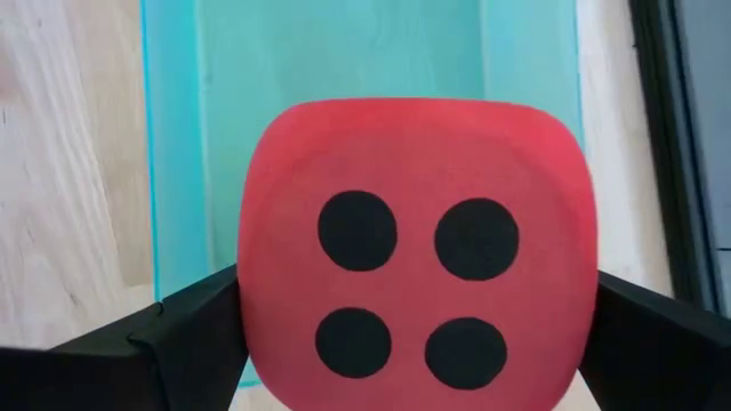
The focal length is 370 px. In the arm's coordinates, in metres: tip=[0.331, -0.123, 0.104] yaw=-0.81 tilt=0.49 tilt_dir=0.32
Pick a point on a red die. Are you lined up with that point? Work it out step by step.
Red die: pixel (417, 234)
Going straight down, the gripper lands at: (403, 271)
Gap right in the image ≈ -0.009 m, after correcting for the viewing angle (in raw pixels, the point is right of the landing spot)
Gap up in the image ≈ 0.010 m
Image right, in the arm's axes = (cos(yaw), sin(yaw)) = (cos(-0.81), sin(-0.81)) = (0.689, -0.724)
Image up, in the arm's axes = (-sin(yaw), cos(yaw)) = (0.724, 0.689)
Move = gap right × image right + gap up × image up = -0.009 × (0.689, -0.724) + 0.010 × (0.724, 0.689) = (0.001, 0.013) m
Target = tip + move = (0.331, -0.123) + (0.001, 0.013) = (0.332, -0.110) m
Length of the move = √(0.001² + 0.013²) = 0.013 m
Lined up (within 0.02 m)? 0.013 < 0.02, so yes
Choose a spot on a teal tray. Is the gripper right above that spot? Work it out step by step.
Teal tray: pixel (247, 57)
Going straight down, the gripper lands at: (403, 271)
Gap right in the image ≈ -0.056 m
Gap up in the image ≈ 0.108 m
Image right, in the arm's axes = (cos(yaw), sin(yaw)) = (cos(-0.81), sin(-0.81)) = (0.689, -0.724)
Image up, in the arm's axes = (-sin(yaw), cos(yaw)) = (0.724, 0.689)
Move = gap right × image right + gap up × image up = -0.056 × (0.689, -0.724) + 0.108 × (0.724, 0.689) = (0.040, 0.115) m
Target = tip + move = (0.331, -0.123) + (0.040, 0.115) = (0.371, -0.008) m
Length of the move = √(0.040² + 0.115²) = 0.122 m
Lined up (within 0.02 m)? 0.122 ≥ 0.02, so no
